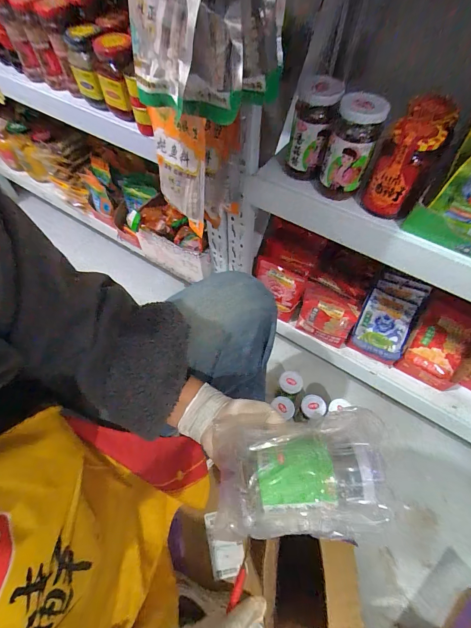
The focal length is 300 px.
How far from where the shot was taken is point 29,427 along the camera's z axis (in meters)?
0.225

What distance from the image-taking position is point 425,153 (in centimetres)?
37.9

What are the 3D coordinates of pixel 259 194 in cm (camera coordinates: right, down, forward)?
(3.8, -19.3, 52.0)

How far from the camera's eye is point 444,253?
16.22 inches

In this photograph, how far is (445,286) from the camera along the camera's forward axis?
0.442m

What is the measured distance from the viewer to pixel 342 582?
38.2 centimetres

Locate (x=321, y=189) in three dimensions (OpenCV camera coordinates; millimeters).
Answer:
(129, -185, 485)

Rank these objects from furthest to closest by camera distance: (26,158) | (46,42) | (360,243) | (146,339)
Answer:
(26,158) > (46,42) > (360,243) > (146,339)

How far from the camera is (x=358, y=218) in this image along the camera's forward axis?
46.6 centimetres

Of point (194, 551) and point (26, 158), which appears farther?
point (26, 158)

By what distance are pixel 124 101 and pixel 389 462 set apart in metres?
0.995

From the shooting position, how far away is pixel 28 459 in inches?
8.02

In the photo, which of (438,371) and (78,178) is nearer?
(438,371)

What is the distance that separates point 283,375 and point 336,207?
0.442m

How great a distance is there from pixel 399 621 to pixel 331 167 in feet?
2.889

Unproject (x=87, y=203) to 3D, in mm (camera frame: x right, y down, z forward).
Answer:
(-468, -340, 967)

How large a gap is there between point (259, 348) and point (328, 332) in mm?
311

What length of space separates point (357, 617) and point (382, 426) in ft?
1.710

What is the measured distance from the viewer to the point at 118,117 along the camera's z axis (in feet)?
1.998

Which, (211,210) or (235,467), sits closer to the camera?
(235,467)

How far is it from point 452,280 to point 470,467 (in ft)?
2.069

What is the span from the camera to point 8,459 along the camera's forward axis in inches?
7.66

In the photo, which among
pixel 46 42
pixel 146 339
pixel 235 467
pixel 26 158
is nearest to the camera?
pixel 235 467
